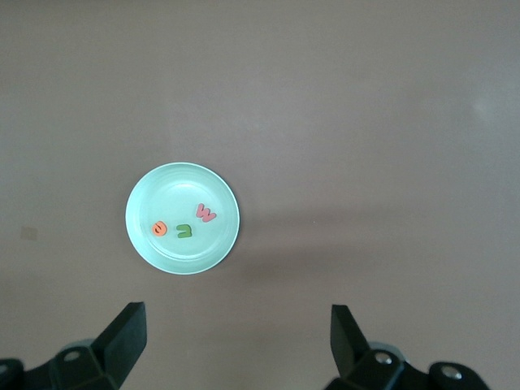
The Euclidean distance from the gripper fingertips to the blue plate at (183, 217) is 42 cm.
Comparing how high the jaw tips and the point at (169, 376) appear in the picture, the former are higher.
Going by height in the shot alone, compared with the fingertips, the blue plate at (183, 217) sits higher.
